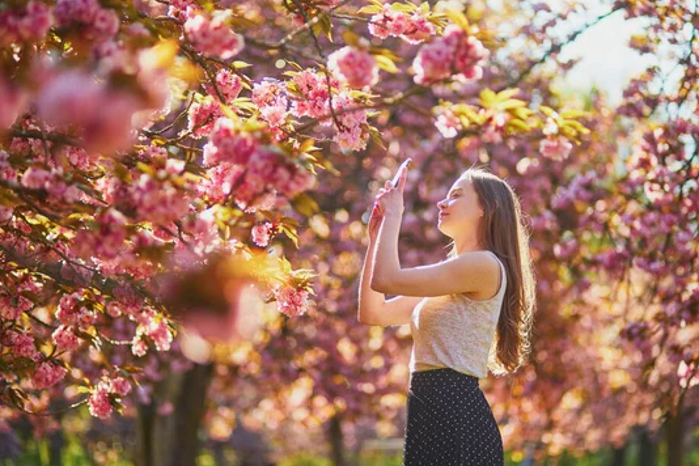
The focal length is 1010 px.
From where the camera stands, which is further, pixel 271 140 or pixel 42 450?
pixel 42 450

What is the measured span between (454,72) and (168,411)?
843 cm

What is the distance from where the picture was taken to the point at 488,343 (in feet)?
12.6

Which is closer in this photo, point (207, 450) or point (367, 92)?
point (367, 92)

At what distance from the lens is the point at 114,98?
2.62 metres

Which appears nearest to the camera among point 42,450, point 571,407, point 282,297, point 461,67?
point 461,67

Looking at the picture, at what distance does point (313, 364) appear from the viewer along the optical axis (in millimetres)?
12726

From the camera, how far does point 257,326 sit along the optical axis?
330cm

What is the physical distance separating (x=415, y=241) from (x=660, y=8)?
181 inches

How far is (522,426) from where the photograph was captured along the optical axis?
18.9 m

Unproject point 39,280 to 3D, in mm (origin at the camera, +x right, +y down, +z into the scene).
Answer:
(-1350, 208, 4424)

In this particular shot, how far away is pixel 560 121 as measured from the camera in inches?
160

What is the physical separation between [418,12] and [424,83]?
960mm

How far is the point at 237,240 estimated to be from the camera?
13.5 ft

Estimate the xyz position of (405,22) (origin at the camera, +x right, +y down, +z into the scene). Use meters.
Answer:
(0.22, -0.81, 3.89)

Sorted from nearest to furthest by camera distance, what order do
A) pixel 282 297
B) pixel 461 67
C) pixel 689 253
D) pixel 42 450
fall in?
pixel 461 67 < pixel 282 297 < pixel 689 253 < pixel 42 450

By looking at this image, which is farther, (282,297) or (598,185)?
(598,185)

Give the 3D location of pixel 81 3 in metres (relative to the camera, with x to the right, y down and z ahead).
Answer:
(-0.79, -0.68, 2.99)

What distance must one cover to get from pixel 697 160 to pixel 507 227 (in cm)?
330

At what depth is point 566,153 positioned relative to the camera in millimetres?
4369

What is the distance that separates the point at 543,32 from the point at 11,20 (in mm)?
6047

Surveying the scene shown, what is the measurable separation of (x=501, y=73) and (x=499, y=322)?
6598 mm

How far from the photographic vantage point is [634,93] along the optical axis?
299 inches
